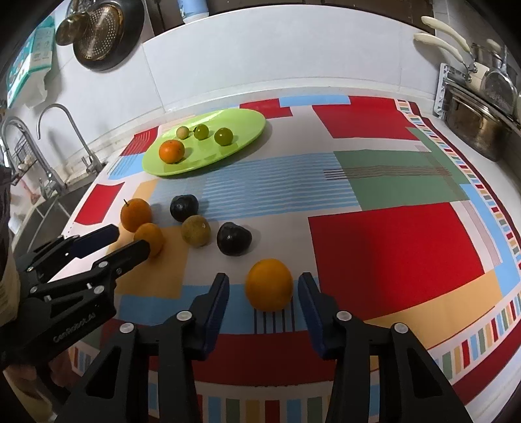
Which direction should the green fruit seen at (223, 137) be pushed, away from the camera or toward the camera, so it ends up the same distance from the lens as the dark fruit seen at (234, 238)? toward the camera
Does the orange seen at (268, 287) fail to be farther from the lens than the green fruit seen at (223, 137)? yes
